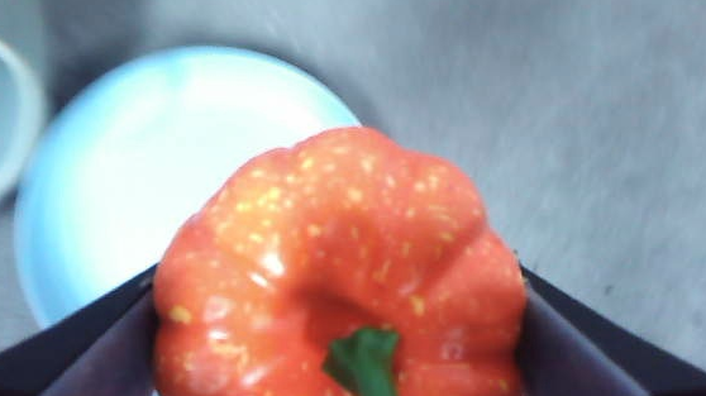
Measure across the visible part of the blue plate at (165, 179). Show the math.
Actual size ~ 17.6 cm
Opposite edges: (15, 248), (285, 62)
Size in the image = sqrt((285 - 15)**2 + (248 - 62)**2) = 328 px
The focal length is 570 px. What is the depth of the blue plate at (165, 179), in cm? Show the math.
Distance from the camera = focal length * actual size / size in the image = 570 * 17.6 / 328 = 30.6 cm
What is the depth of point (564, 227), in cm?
37.4
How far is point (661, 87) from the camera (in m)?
0.386
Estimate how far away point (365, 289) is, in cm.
10.3
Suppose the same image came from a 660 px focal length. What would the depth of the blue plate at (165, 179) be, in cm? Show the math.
Distance from the camera = focal length * actual size / size in the image = 660 * 17.6 / 328 = 35.4 cm
